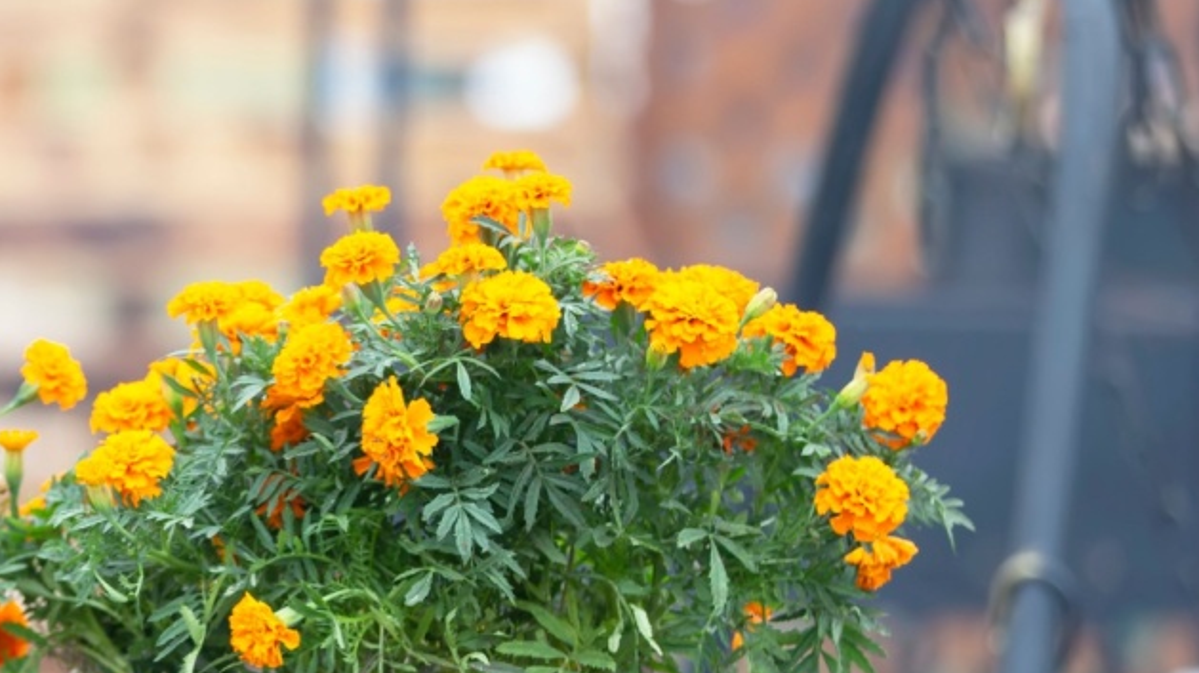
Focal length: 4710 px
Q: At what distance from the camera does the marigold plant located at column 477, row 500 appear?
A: Approx. 201.9 cm.
